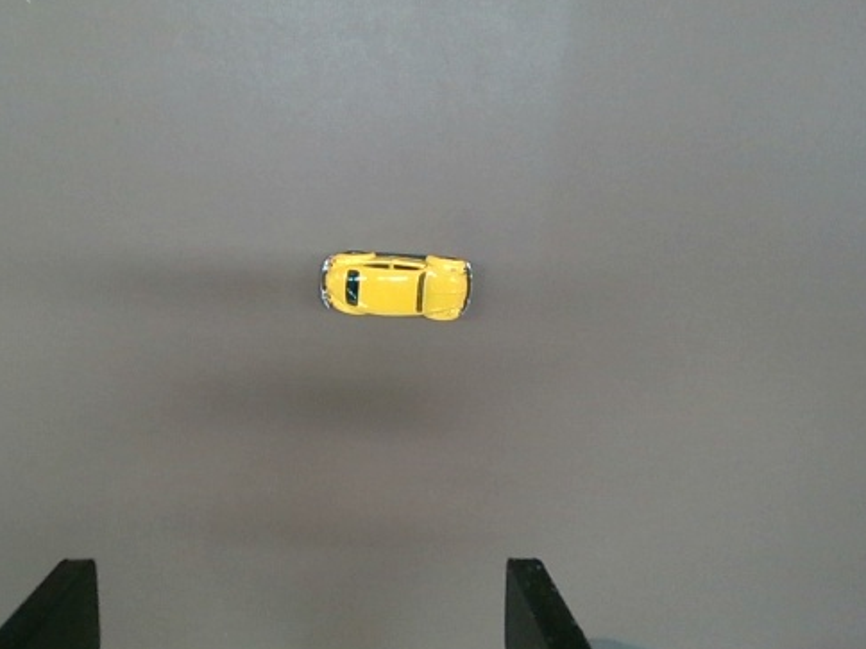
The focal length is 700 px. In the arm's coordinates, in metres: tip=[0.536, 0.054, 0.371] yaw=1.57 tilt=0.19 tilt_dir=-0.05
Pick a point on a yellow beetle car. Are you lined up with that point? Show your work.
Yellow beetle car: at (364, 281)
Where the gripper would land: (337, 262)
Error right in the image ~ 0.019 m
Error up in the image ~ -0.012 m
Image right, in the arm's axes = (cos(yaw), sin(yaw)) = (cos(1.57), sin(1.57)) = (0.001, 1.000)
Image up, in the arm's axes = (-sin(yaw), cos(yaw)) = (-1.000, 0.001)
Move = error right * image right + error up * image up = 0.019 * (0.001, 1.000) + (-0.012) * (-1.000, 0.001) = (0.012, 0.019) m
New position = tip + move = (0.536, 0.054) + (0.012, 0.019) = (0.548, 0.073) m
Distance to move = sqrt(0.012**2 + 0.019**2) = 0.022 m
Lined up (within 0.02 m)? 0.022 >= 0.02, so no
